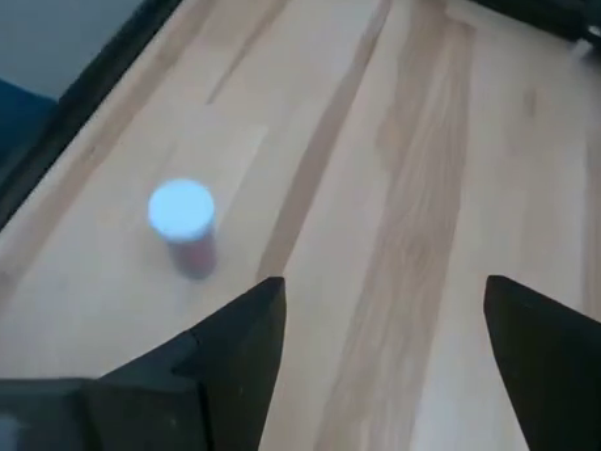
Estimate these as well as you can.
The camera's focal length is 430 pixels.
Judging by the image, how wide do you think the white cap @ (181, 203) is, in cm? 2.6 centimetres.
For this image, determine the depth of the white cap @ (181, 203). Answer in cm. 17.3 centimetres.
